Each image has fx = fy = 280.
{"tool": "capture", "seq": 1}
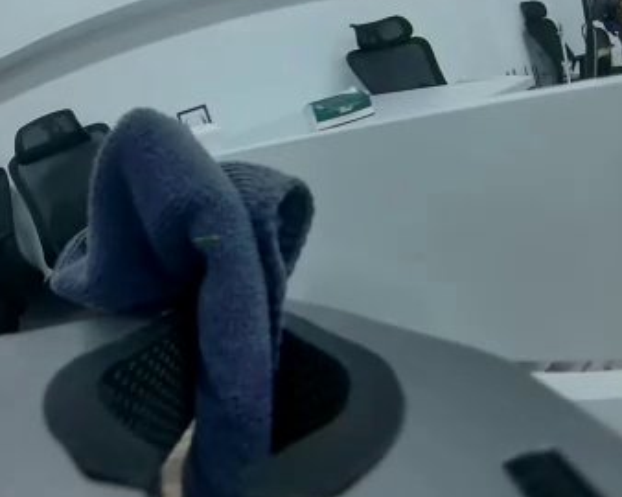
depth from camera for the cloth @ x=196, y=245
2.3 in
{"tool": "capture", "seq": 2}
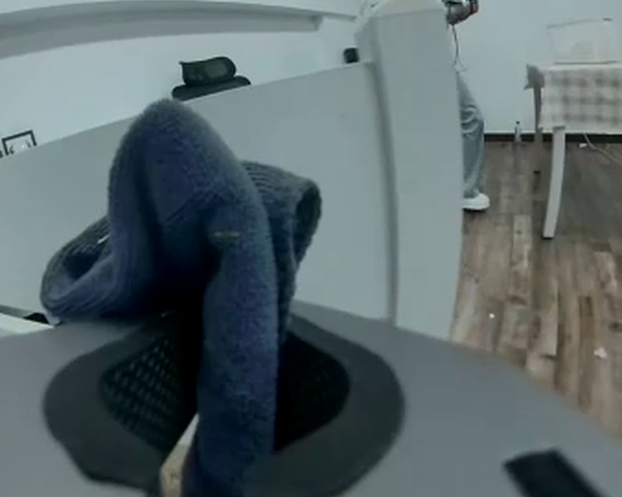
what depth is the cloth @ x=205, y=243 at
2.2 in
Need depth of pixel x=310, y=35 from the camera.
78.8 in
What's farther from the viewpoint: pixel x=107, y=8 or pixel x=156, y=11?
pixel x=156, y=11
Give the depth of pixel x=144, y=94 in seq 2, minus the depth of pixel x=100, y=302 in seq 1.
41.4 in
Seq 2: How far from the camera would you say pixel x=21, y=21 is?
19.5 in
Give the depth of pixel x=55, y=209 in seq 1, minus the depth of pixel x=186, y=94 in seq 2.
-8.4 in
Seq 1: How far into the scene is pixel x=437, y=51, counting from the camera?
58.2 in
